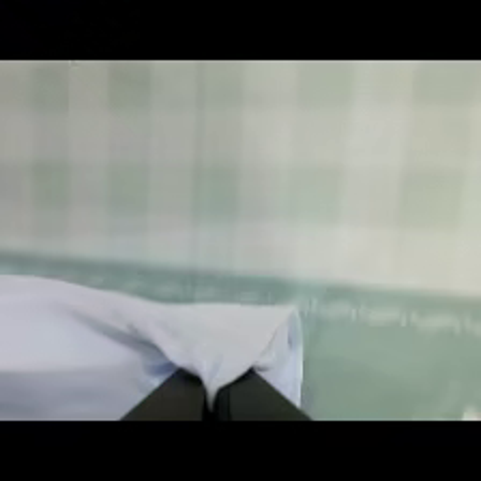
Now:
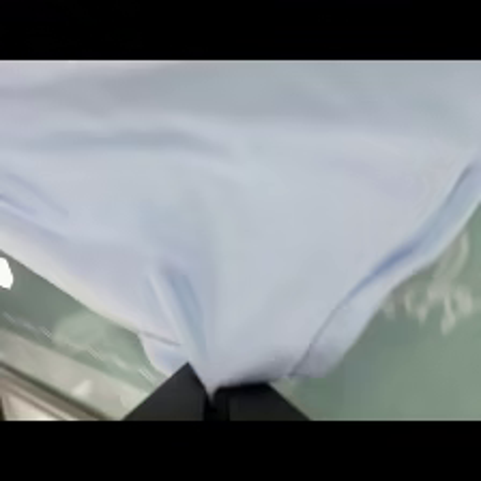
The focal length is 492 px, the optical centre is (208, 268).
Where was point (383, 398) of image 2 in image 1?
out of view
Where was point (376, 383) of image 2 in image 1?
out of view
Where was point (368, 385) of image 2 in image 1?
out of view
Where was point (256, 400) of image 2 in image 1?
on the gripper
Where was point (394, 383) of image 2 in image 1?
out of view
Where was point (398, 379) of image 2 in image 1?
out of view
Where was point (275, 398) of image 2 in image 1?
on the gripper
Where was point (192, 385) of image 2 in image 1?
on the gripper
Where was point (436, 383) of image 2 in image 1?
out of view
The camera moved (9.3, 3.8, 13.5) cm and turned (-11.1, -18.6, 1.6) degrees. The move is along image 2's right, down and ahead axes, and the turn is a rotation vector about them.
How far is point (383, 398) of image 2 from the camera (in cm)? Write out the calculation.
In image 1: out of view, so can't triangulate
Depth ≈ 28.4 cm
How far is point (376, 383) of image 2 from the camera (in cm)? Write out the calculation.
In image 1: out of view, so can't triangulate
Depth ≈ 28.3 cm
